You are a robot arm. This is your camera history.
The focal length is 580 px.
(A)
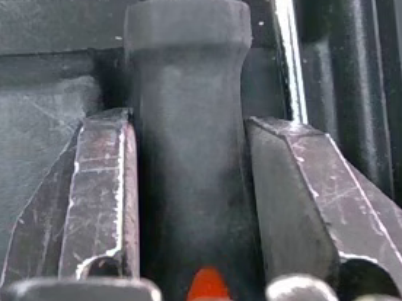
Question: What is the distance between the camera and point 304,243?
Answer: 7.2cm

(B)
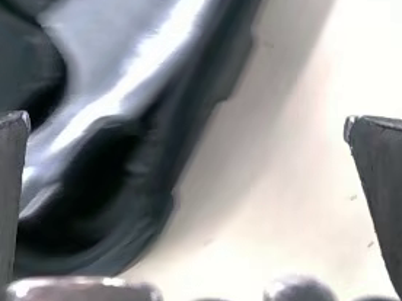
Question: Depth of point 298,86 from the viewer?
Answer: 14.5cm

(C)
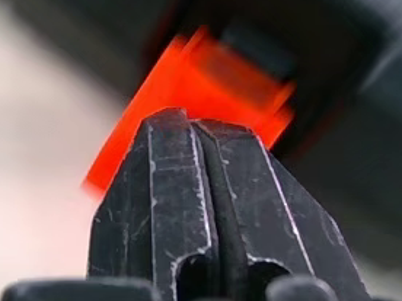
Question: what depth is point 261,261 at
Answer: 6.3cm

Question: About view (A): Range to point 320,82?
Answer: 12.9cm

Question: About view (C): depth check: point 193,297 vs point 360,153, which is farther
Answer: point 360,153

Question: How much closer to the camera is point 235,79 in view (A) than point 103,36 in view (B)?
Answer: 3.9cm

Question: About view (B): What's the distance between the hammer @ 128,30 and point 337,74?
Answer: 5.2cm

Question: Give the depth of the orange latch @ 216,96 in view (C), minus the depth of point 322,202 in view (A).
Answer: 4.6cm

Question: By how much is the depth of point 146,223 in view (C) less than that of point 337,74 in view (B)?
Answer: 7.7cm

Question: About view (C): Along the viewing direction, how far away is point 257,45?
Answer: 11.8cm

